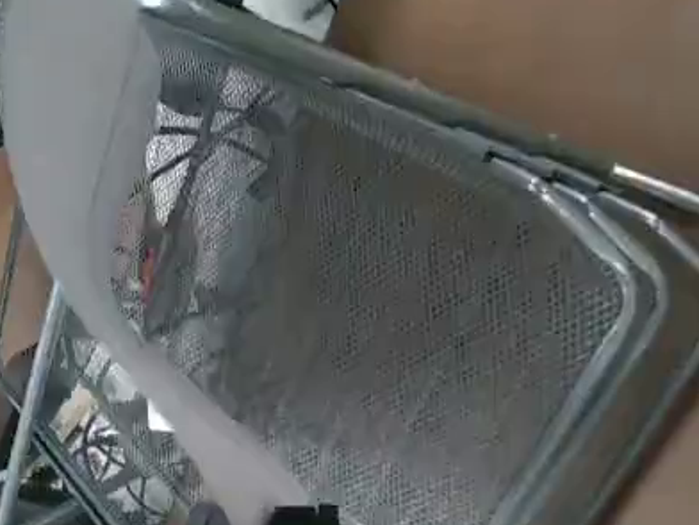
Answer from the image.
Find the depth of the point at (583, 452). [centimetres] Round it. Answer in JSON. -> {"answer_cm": 40}
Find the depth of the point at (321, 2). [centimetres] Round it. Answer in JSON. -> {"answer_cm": 54}
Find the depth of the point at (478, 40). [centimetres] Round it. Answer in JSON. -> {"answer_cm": 45}
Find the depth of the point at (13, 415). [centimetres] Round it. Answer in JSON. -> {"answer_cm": 72}
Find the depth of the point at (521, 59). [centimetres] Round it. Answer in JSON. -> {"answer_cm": 43}
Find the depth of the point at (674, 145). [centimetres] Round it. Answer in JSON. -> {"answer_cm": 38}
